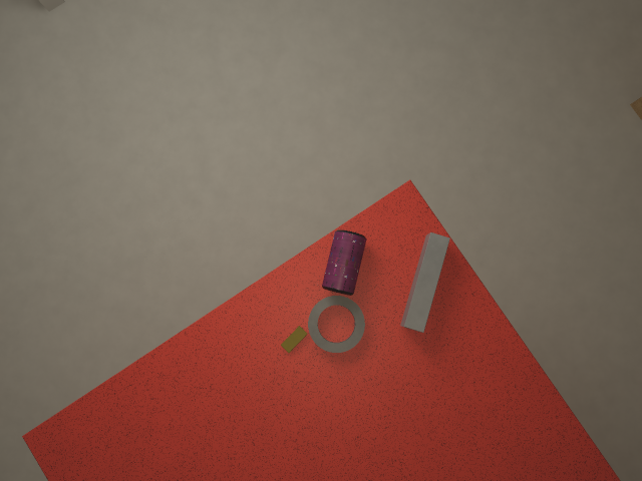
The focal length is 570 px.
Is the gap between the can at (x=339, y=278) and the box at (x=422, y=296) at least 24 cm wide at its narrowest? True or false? false
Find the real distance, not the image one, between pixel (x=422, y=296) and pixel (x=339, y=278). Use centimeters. 17
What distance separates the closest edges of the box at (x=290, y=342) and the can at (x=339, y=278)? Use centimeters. 9
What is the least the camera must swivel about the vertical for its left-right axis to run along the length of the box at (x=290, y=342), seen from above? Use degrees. 46
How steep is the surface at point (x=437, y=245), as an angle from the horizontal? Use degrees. 0
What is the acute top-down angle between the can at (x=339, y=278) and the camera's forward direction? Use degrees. 13
